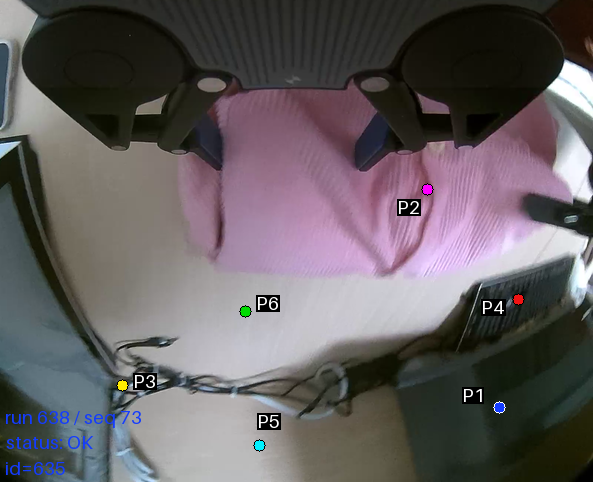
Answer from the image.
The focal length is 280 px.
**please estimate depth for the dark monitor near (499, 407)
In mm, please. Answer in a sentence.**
The distance between the lens and the dark monitor near (499, 407) is 247 millimeters.

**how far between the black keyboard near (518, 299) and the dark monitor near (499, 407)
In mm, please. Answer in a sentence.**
distance from the black keyboard near (518, 299) to the dark monitor near (499, 407) is roughly 211 millimeters

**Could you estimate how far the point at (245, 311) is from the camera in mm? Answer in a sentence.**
The point at (245, 311) is at a depth of 288 millimeters.

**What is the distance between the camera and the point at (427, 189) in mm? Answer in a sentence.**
The camera is separated from the point at (427, 189) by 146 millimeters.

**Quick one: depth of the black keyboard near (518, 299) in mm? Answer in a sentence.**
The camera is separated from the black keyboard near (518, 299) by 371 millimeters.

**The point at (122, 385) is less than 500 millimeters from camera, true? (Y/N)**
Y.

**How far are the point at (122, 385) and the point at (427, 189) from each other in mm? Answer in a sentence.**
distance from the point at (122, 385) to the point at (427, 189) is roughly 475 millimeters

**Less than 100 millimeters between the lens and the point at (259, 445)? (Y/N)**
N.

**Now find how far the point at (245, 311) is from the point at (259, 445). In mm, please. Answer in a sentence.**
The actual distance between the point at (259, 445) and the point at (245, 311) is close to 262 millimeters.

